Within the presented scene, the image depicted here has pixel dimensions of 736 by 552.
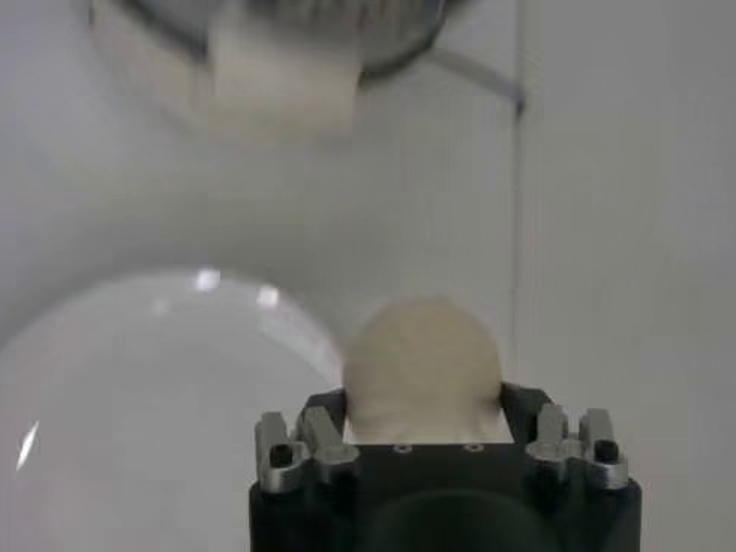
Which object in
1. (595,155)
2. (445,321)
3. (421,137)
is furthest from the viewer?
(595,155)

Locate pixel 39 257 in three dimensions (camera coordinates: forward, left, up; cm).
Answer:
(39.9, 25.3, 1.4)

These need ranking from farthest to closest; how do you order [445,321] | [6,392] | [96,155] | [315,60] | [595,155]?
1. [595,155]
2. [96,155]
3. [6,392]
4. [315,60]
5. [445,321]

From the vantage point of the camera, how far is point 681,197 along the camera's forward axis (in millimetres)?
667

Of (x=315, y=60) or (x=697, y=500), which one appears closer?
(x=315, y=60)

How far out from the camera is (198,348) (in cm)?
43.1

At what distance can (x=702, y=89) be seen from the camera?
2.288 ft

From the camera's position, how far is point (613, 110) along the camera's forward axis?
634mm

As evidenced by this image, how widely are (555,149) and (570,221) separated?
0.298 feet

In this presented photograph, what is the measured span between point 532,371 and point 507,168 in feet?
0.783

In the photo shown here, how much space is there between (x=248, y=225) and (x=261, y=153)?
6.9 cm

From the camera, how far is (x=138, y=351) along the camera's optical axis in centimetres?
41.3

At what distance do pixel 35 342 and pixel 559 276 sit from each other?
524 mm

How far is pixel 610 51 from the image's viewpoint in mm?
636

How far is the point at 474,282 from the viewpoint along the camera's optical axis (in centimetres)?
54.7

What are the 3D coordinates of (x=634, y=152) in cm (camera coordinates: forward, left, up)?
(64.4, -36.2, 16.8)

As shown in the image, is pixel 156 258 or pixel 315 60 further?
pixel 156 258

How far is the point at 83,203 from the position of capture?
0.412 m

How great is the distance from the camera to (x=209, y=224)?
0.447 m

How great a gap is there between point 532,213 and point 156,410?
44.3 centimetres

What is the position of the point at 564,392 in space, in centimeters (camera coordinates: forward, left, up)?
(58.1, -23.9, -14.1)

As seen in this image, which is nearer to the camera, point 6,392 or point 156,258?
point 6,392

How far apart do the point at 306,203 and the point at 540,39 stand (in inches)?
14.63
